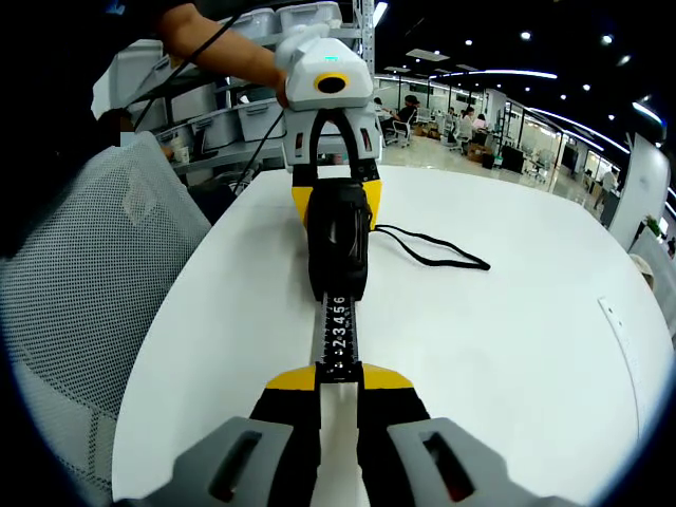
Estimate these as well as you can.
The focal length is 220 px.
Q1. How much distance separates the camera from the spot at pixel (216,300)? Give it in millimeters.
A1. roughly 186 millimeters

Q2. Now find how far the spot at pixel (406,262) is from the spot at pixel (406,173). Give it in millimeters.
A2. roughly 296 millimeters

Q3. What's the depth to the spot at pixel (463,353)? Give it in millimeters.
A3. roughly 142 millimeters

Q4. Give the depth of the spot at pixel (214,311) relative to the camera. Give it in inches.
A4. roughly 7.0 inches

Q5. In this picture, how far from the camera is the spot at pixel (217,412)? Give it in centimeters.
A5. roughly 10.8 centimeters

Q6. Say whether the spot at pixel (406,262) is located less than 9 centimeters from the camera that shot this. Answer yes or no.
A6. no

